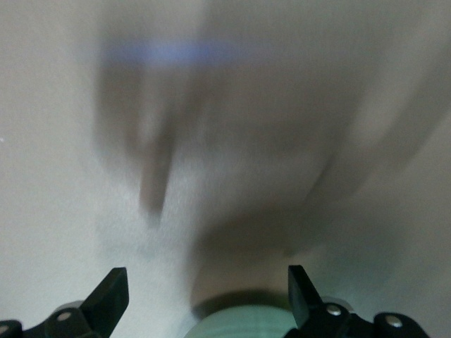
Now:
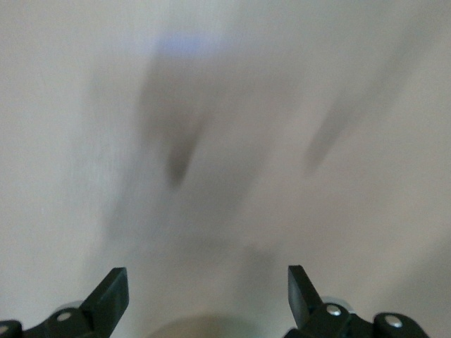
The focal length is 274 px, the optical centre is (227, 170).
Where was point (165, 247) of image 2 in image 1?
[187, 181]
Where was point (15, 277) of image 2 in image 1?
[5, 237]
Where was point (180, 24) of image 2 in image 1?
out of view
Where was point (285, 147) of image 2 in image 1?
out of view
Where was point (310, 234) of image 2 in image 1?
[432, 137]
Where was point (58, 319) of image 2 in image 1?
on the gripper
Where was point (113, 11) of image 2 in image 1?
out of view
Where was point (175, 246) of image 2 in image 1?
[202, 177]
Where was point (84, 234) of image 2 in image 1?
[67, 170]
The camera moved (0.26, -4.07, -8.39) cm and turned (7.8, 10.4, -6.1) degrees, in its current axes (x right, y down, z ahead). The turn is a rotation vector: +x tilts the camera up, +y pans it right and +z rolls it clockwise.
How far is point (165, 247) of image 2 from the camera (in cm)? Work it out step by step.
Same point in image 1: (187, 181)
Lens distortion: small
Without the rotation = (187, 181) rotated by (-7.8, -10.4, 6.1) degrees = (130, 213)
Shift in x = 130 − 165 = -35 px
Pixels from centre = 130 − 227 = -97 px
Depth = (focal length × move right − pixels from centre × move ahead) / shift = (274 × 0.26 − (-97) × (-8.39)) / (-35) = (71.24 − 813.83) / (-35) = -742.59 / (-35) = 21.2 cm
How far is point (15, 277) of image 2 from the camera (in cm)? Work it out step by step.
Same point in image 1: (5, 237)
Lens distortion: small
Without the rotation = (5, 237) rotated by (-7.8, -10.4, 6.1) degrees = (-116, 263)
Shift in x = -116 − 15 = -131 px
Pixels from centre = -116 − 227 = -343 px
Depth = (focal length × move right − pixels from centre × move ahead) / shift = (274 × 0.26 − (-343) × (-8.39)) / (-131) = (71.24 − 2877.77) / (-131) = -2806.53 / (-131) = 21.4 cm
